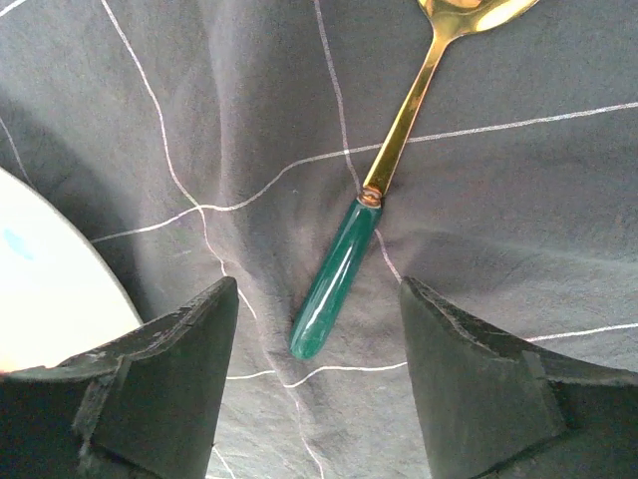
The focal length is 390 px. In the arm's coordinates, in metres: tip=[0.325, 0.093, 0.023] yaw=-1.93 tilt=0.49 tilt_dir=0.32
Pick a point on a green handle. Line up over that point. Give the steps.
Green handle: at (322, 304)
Going straight down, the gripper lands at: (323, 273)
Offset right in the picture ≈ 0.000 m
Offset up in the picture ≈ -0.015 m
Picture right, in the arm's axes = (cos(yaw), sin(yaw)) = (cos(-1.93), sin(-1.93)) = (-0.352, -0.936)
Picture up, in the arm's axes = (-sin(yaw), cos(yaw)) = (0.936, -0.352)
Move = offset right * picture right + offset up * picture up = 0.000 * (-0.352, -0.936) + (-0.015) * (0.936, -0.352) = (-0.014, 0.005) m
New position = tip + move = (0.325, 0.093) + (-0.014, 0.005) = (0.311, 0.098) m
Distance to move = sqrt((-0.014)^2 + 0.005^2) = 0.015 m
Lined up before the move (within 0.02 m)? 0.015 < 0.02, so yes
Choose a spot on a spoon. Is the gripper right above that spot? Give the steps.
Spoon: at (455, 19)
Going straight down, the gripper lands at: (323, 273)
Offset right in the picture ≈ 0.036 m
Offset up in the picture ≈ 0.089 m
Picture right, in the arm's axes = (cos(yaw), sin(yaw)) = (cos(-1.93), sin(-1.93)) = (-0.352, -0.936)
Picture up, in the arm's axes = (-sin(yaw), cos(yaw)) = (0.936, -0.352)
Move = offset right * picture right + offset up * picture up = 0.036 * (-0.352, -0.936) + 0.089 * (0.936, -0.352) = (0.071, -0.065) m
New position = tip + move = (0.325, 0.093) + (0.071, -0.065) = (0.396, 0.028) m
Distance to move = sqrt(0.071^2 + (-0.065)^2) = 0.096 m
Lined up (within 0.02 m)? 0.096 >= 0.02, so no
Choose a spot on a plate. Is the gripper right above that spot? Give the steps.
Plate: at (65, 304)
Going straight down, the gripper lands at: (323, 273)
Offset right in the picture ≈ -0.150 m
Offset up in the picture ≈ -0.051 m
Picture right, in the arm's axes = (cos(yaw), sin(yaw)) = (cos(-1.93), sin(-1.93)) = (-0.352, -0.936)
Picture up, in the arm's axes = (-sin(yaw), cos(yaw)) = (0.936, -0.352)
Move = offset right * picture right + offset up * picture up = -0.150 * (-0.352, -0.936) + (-0.051) * (0.936, -0.352) = (0.005, 0.158) m
New position = tip + move = (0.325, 0.093) + (0.005, 0.158) = (0.330, 0.251) m
Distance to move = sqrt(0.005^2 + 0.158^2) = 0.158 m
Lined up (within 0.02 m)? 0.158 >= 0.02, so no
